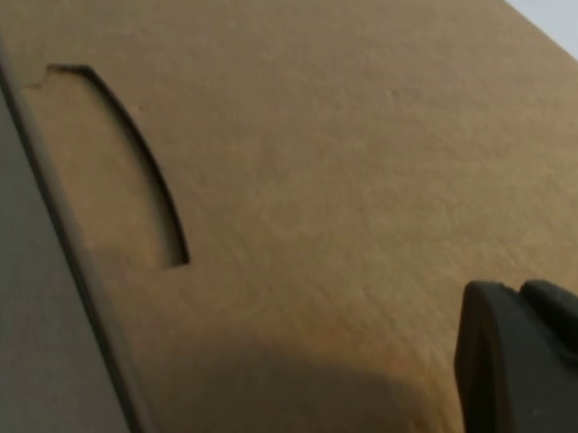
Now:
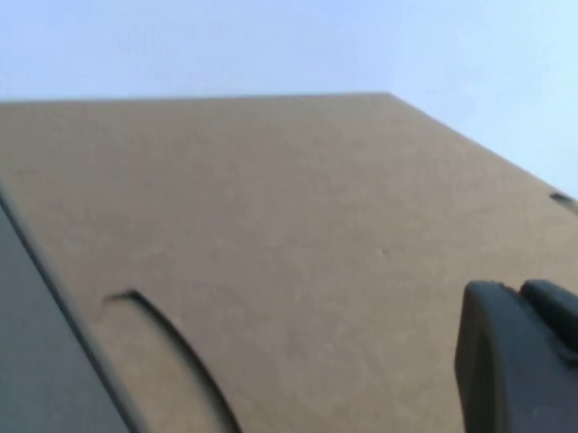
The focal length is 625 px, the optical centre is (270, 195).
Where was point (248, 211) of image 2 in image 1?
[245, 18]
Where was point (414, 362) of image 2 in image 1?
[403, 209]
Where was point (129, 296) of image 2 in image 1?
[81, 71]
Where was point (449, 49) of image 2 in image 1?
out of view
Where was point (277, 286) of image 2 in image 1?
[262, 101]
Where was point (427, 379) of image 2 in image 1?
[415, 230]
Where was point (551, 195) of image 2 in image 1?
out of view
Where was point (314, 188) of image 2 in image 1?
[328, 13]
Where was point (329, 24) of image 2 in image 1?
out of view
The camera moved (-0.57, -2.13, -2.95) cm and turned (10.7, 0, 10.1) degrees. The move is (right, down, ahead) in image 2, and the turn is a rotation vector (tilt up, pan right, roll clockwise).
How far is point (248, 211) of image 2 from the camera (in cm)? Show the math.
Same point in image 1: (245, 18)
Lens distortion: small
Without the rotation = (245, 18) rotated by (-10.7, 0, -10.1) degrees = (226, 145)
Disparity in y = 145 - 211 = -66 px
Pixels from centre = 145 - 195 = -50 px
Depth = (focal length * move down - pixels from centre * move ahead) / disparity = (625 * (-2.13) - (-50) * (-2.95)) / (-66) = (-1331.25 - 147.5) / (-66) = -1478.75 / (-66) = 22.4 cm
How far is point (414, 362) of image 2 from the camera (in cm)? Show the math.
Same point in image 1: (403, 209)
Lens distortion: small
Without the rotation = (403, 209) rotated by (-10.7, 0, -10.1) degrees = (416, 303)
Disparity in y = 303 - 362 = -59 px
Pixels from centre = 303 - 195 = 108 px
Depth = (focal length * move down - pixels from centre * move ahead) / disparity = (625 * (-2.13) - 108 * (-2.95)) / (-59) = (-1331.25 - (-318.6)) / (-59) = -1012.65 / (-59) = 17.2 cm
